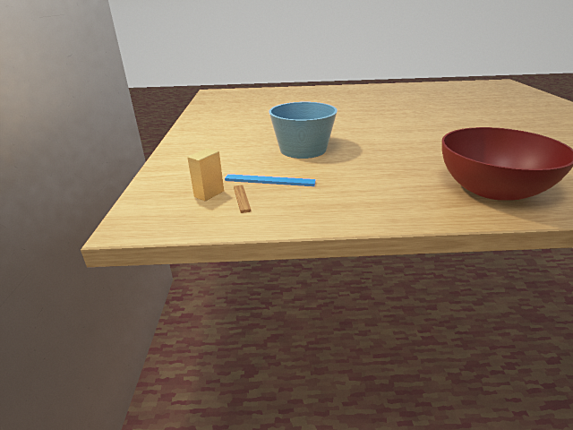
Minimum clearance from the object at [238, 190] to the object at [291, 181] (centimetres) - 1.8 centimetres
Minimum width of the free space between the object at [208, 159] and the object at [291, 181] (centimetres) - 2.7 centimetres
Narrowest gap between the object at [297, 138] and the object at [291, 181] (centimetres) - 8.8 centimetres
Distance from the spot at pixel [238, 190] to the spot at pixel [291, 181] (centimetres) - 8.3 centimetres
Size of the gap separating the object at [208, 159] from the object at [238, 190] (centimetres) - 1.5 centimetres
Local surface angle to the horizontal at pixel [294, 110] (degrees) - 77°
